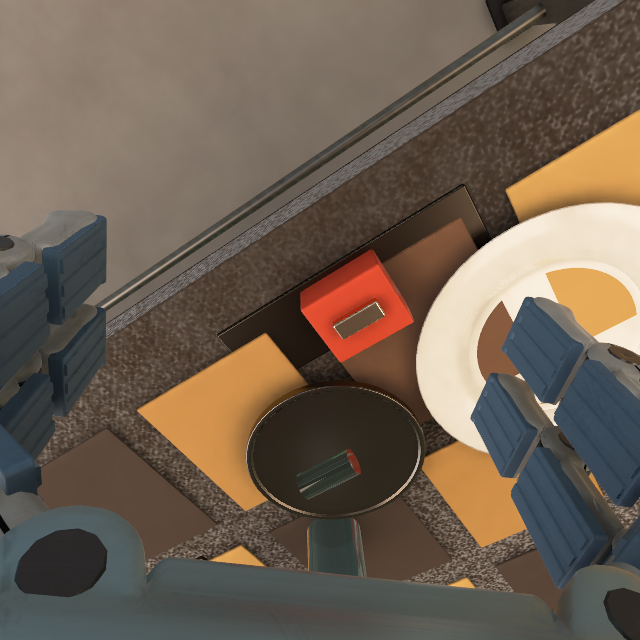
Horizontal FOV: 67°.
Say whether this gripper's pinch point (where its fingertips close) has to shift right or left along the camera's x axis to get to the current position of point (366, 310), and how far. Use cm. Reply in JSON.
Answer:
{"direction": "right", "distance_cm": 3.8}

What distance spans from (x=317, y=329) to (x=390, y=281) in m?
0.068

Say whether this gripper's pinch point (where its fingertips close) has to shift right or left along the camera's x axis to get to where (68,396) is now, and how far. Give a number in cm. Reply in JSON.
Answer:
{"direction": "left", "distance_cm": 6.3}

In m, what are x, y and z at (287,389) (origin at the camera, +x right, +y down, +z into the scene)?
(-0.030, 0.065, 0.454)

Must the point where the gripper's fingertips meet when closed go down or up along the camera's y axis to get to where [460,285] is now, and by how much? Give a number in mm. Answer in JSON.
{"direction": "up", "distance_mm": 31}

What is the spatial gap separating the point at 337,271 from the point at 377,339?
0.209 ft

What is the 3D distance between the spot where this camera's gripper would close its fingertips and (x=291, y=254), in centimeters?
25.3

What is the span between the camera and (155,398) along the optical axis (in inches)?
17.86

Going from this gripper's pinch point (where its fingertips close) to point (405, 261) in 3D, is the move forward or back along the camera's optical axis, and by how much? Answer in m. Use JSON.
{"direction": "forward", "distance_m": 0.248}

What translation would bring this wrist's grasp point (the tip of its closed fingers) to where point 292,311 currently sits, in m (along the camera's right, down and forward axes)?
(-0.021, -0.010, 0.268)

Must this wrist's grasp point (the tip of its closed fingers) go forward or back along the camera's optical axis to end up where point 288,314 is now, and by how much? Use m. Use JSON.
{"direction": "forward", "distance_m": 0.269}

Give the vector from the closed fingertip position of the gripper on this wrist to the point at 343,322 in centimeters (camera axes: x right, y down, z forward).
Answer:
(2.1, -0.1, 22.6)

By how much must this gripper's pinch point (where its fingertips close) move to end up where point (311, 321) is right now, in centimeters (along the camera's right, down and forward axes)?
(-0.4, -0.1, 23.4)

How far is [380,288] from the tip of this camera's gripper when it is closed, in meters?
0.229

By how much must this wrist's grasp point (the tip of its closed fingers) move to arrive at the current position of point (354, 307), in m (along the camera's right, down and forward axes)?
(0.030, -0.012, 0.229)

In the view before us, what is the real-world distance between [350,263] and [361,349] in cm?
7.0

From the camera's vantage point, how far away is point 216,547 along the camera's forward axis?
22.19 inches

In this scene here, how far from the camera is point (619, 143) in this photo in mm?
359

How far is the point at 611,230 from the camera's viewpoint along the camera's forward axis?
380 millimetres

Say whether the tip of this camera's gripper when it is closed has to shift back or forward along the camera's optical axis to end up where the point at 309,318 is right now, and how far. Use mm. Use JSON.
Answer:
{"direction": "forward", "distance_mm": 232}
